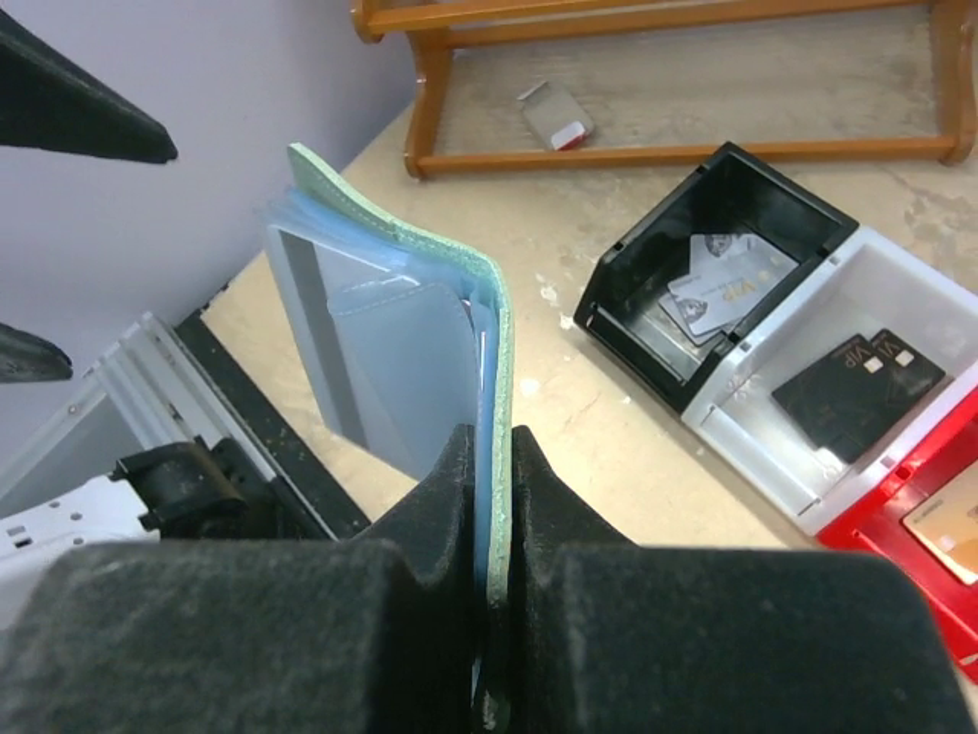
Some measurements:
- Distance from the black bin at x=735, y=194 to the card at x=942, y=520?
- ~28.9 centimetres.
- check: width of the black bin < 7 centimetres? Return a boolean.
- False
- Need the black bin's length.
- ~18.3 centimetres.
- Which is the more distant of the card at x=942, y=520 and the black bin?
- The black bin.
